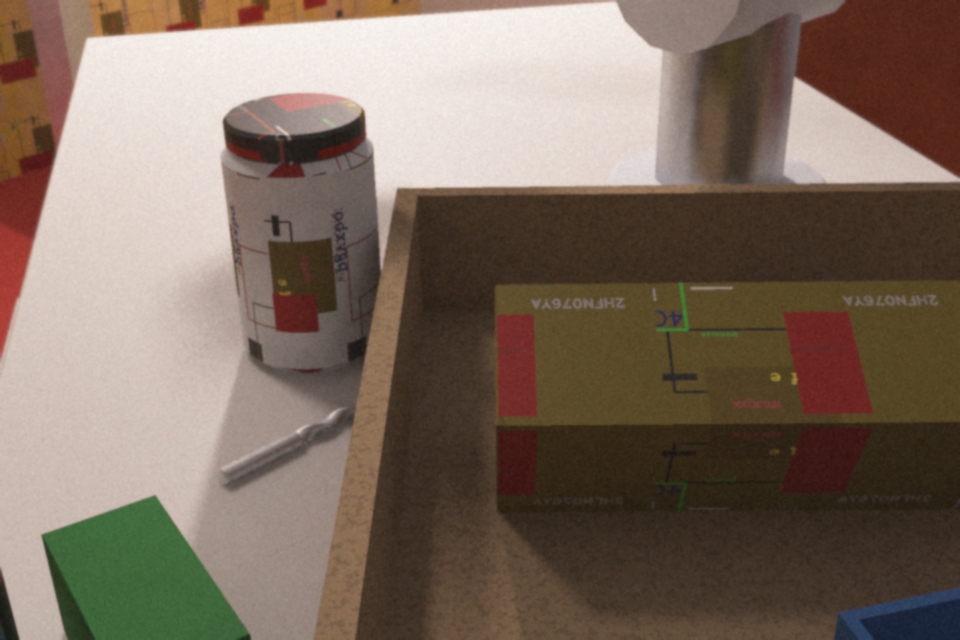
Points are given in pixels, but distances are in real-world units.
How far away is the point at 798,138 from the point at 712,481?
20.47 inches

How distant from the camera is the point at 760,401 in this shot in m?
0.461

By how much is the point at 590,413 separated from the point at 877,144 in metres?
0.564

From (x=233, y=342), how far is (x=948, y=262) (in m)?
0.403

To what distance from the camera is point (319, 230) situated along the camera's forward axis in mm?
581

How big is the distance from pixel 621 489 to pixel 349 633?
0.593 ft

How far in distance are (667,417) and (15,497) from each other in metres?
0.295

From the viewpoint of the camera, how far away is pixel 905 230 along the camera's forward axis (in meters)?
0.651

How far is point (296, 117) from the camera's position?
22.98 inches

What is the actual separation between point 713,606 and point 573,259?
254 millimetres

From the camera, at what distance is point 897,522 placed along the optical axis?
0.501 meters

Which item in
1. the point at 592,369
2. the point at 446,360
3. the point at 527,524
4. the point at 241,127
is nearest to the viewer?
the point at 592,369

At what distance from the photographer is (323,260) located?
1.933 ft

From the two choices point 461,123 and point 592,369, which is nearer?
point 592,369

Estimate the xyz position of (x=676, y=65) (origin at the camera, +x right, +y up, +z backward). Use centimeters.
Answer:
(12.0, 15.5, -71.5)

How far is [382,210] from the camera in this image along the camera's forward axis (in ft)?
2.687

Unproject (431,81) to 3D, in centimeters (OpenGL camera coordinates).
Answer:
(-4.5, 22.1, -108.9)

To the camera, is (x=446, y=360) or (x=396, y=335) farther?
(x=446, y=360)

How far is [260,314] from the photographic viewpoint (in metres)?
0.608

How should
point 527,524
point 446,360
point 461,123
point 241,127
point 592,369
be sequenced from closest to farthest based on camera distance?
point 592,369 → point 527,524 → point 241,127 → point 446,360 → point 461,123

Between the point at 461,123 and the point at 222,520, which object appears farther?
the point at 461,123

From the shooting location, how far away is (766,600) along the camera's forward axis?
1.507ft

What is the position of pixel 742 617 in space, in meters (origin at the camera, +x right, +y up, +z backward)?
(0.101, -0.114, -0.451)
